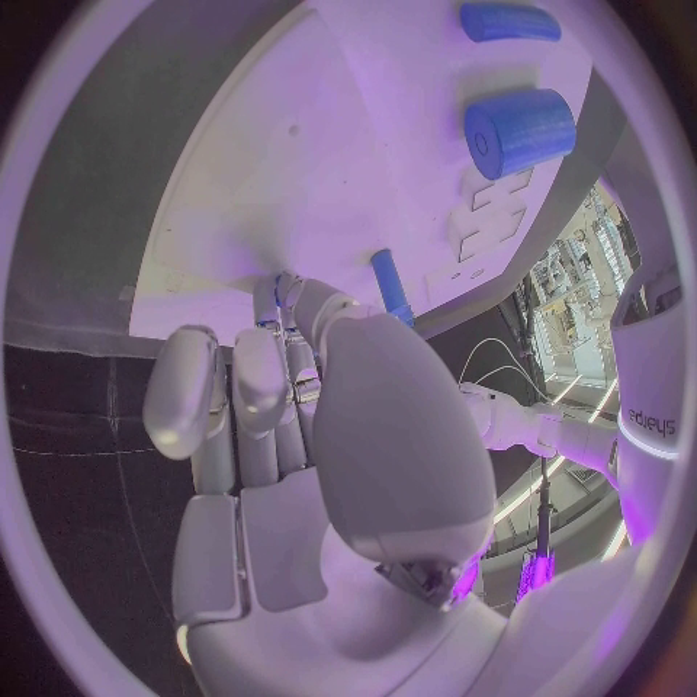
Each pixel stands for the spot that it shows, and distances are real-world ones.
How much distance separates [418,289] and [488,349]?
2.060 feet

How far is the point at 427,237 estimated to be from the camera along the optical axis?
15.4 cm

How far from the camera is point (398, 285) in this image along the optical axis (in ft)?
0.440

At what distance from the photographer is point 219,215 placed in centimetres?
8.4

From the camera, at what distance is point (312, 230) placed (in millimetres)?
117

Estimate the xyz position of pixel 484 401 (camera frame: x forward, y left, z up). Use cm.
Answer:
(35.6, -30.8, -9.4)

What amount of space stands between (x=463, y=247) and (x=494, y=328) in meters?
0.706

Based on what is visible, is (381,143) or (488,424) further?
(488,424)

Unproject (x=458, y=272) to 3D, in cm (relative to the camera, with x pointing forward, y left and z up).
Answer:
(22.4, -15.1, 7.9)

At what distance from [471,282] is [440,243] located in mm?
169

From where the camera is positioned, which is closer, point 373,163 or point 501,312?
point 373,163

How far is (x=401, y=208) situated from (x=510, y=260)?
11.15 inches

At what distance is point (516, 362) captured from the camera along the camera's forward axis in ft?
1.984

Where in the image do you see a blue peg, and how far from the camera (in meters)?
(389,283), 0.134 meters

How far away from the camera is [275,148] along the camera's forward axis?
66 mm

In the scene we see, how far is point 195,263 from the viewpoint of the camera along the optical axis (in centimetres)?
10.3

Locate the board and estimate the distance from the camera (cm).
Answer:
(336, 160), 8.0 cm

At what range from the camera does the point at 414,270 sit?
0.201 m

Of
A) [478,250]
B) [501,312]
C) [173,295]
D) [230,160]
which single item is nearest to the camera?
[230,160]
